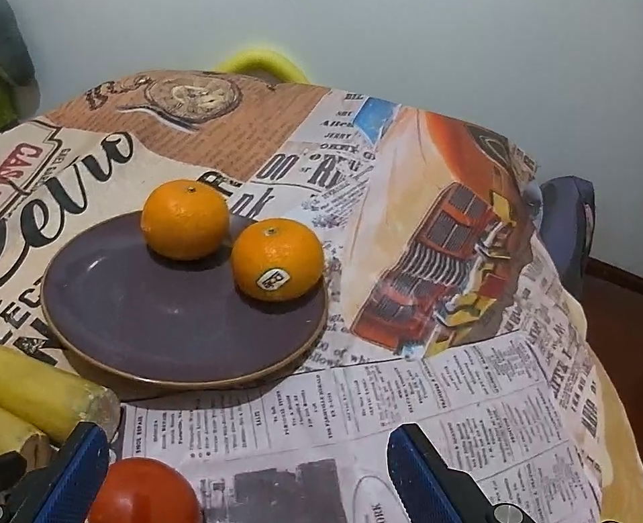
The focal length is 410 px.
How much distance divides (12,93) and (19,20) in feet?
1.035

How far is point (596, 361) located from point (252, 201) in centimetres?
34.3

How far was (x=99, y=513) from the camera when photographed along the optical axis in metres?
0.123

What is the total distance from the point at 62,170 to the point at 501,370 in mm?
427

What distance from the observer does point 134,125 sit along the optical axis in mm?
433

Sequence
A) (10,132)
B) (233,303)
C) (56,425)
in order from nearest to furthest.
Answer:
(56,425)
(233,303)
(10,132)

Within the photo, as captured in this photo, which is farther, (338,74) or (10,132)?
(338,74)

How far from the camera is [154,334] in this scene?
9.43 inches

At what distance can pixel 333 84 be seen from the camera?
124.5cm

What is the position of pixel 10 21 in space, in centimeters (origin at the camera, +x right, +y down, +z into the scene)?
(-102.5, -93.5, 98.8)

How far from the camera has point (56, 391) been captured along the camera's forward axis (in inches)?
6.56

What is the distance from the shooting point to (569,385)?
0.262 metres

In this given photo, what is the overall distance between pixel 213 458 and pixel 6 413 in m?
0.111

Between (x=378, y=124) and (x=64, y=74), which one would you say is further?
(x=64, y=74)

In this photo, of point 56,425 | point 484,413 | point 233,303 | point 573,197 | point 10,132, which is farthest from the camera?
point 573,197

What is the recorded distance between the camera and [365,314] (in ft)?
0.934

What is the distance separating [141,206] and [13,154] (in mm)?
209

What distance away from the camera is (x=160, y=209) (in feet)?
0.919

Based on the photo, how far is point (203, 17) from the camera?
3.673 ft

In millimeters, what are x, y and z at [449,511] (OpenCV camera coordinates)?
(29, 50, 73)

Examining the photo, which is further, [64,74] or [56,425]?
[64,74]

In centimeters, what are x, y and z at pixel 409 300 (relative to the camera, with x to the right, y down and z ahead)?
(6.5, 2.7, 30.1)

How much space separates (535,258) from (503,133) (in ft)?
3.409
